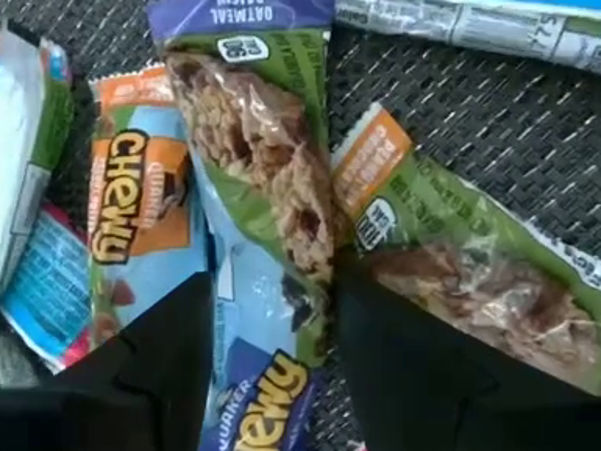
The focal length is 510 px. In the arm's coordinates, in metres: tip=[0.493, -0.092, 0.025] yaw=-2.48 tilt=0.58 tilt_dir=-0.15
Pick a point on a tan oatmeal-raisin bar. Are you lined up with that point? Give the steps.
Tan oatmeal-raisin bar: pixel (259, 156)
Where the gripper would land: (278, 296)
Error right in the picture ≈ -0.002 m
Error up in the picture ≈ 0.030 m
Picture right, in the arm's axes = (cos(yaw), sin(yaw)) = (cos(-2.48), sin(-2.48)) = (-0.789, -0.614)
Picture up, in the arm's axes = (-sin(yaw), cos(yaw)) = (0.614, -0.789)
Move = error right × picture right + error up × picture up = -0.002 × (-0.789, -0.614) + 0.030 × (0.614, -0.789) = (0.020, -0.022) m
Goal = tip + move = (0.493, -0.092) + (0.020, -0.022) = (0.513, -0.114) m
Length of the move = √(0.020² + (-0.022)²) = 0.030 m
Lined up (within 0.02 m)? 0.030 ≥ 0.02, so no
